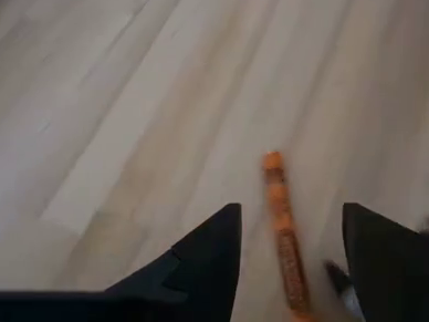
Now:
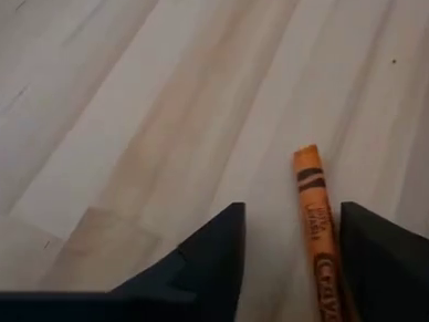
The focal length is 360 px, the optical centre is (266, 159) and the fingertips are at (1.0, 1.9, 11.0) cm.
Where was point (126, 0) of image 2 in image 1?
[126, 49]
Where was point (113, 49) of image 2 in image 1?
[115, 88]
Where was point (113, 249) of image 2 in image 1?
[114, 241]
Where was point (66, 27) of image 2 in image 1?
[80, 73]
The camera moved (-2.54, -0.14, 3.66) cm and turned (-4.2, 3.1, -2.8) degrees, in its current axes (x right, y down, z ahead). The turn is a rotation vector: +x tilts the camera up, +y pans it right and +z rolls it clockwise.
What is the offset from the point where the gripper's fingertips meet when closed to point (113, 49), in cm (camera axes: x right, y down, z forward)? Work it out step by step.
Same point in image 1: (115, 88)
Lens distortion: small
Without the rotation = (115, 88) rotated by (4.2, -3.1, 2.8) degrees = (93, 50)
Parallax in x = 93 - 113 = -20 px
Pixels from centre = 93 - 266 = -173 px
Depth = (focal length · move right - pixels from centre · move ahead) / parallax = (360 · (-2.54) - (-173) · 3.66) / (-20) = (-914.4 - (-633.18)) / (-20) = -281.22 / (-20) = 14.1 cm
Right of the camera = (x - centre x) · depth / focal length = (113 - 266) · 14.1 / 360 = -6.0 cm
Down from the camera = (y - centre y) · depth / focal length = (49 - 159) · 14.1 / 360 = -4.3 cm
From the fingertips = (right, down, depth) - fingertips = (-6.0, -4.3, 14.1) - (1.0, 1.9, 11.0) = (-7.0, -6.2, 3.1) cm
Would closing now pinch that exact spot? no
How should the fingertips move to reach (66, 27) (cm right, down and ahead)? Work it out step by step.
Same point in image 1: (80, 73)
Lens distortion: small
Without the rotation = (80, 73) rotated by (4.2, -3.1, 2.8) degrees = (56, 31)
Parallax in x = 56 - 66 = -10 px
Pixels from centre = 56 - 266 = -210 px
Depth = (focal length · move right - pixels from centre · move ahead) / parallax = (360 · (-2.54) - (-210) · 3.66) / (-10) = (-914.4 - (-768.6)) / (-10) = -145.8 / (-10) = 14.6 cm
Right of the camera ≈ -8.3 cm
Down from the camera ≈ -5.4 cm
From the fingertips = (right, down, depth) - fingertips = (-8.3, -5.4, 14.6) - (1.0, 1.9, 11.0) = (-9.3, -7.3, 3.6) cm
Would closing now pinch that exact spot? no
